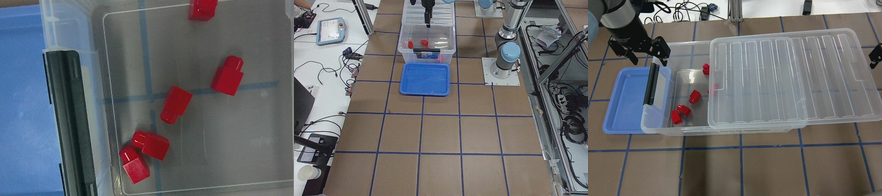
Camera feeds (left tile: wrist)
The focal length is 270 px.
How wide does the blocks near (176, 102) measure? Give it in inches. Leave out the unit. 1.3
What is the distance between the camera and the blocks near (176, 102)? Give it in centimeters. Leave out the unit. 41.2
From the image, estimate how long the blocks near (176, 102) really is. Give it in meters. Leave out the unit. 0.058
